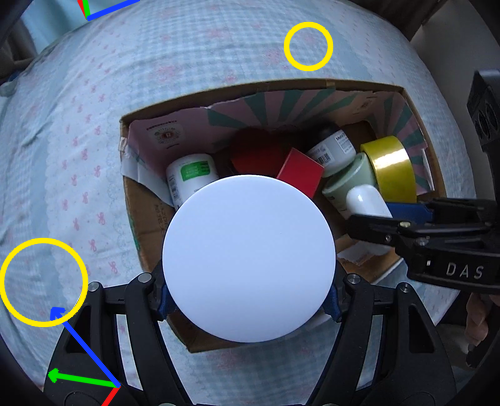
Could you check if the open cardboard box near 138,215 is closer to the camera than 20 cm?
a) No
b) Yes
b)

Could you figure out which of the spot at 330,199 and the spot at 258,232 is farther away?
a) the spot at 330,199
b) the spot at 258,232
a)

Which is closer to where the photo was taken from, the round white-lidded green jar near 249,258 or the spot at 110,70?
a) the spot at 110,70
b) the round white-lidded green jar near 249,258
b)

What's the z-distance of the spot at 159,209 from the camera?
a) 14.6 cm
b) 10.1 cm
a)

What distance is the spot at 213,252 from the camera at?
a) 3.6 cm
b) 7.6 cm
b)

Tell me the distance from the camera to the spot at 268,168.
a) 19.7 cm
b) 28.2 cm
a)

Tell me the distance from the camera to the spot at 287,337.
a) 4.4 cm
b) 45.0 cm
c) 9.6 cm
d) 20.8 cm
d)

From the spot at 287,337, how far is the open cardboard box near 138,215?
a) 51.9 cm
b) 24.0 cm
b)

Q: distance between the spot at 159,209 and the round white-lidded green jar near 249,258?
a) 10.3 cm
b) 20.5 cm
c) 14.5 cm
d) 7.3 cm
a)

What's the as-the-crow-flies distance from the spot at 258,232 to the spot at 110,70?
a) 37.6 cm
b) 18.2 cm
a)

